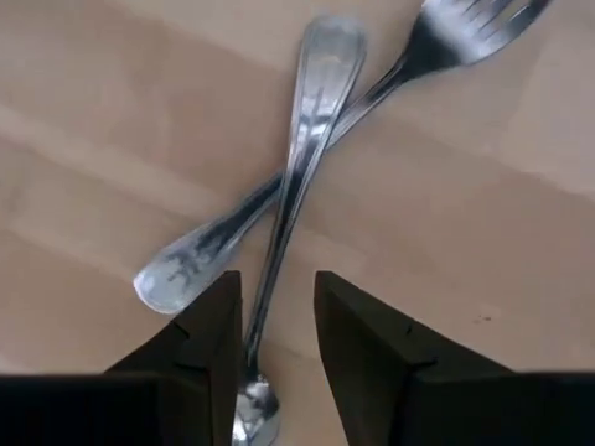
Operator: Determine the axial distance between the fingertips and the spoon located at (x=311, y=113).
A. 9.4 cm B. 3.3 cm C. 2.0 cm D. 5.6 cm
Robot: D.
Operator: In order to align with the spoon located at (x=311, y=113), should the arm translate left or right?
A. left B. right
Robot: B.
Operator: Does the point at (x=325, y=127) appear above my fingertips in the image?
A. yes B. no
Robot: A.
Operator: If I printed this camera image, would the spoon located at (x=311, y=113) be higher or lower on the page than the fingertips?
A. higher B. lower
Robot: A.
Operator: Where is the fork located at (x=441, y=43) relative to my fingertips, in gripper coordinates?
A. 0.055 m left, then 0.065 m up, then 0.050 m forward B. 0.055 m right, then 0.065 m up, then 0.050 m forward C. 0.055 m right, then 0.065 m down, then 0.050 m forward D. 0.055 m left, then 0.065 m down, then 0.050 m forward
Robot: B.
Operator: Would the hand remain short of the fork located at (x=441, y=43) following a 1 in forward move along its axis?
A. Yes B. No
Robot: A.
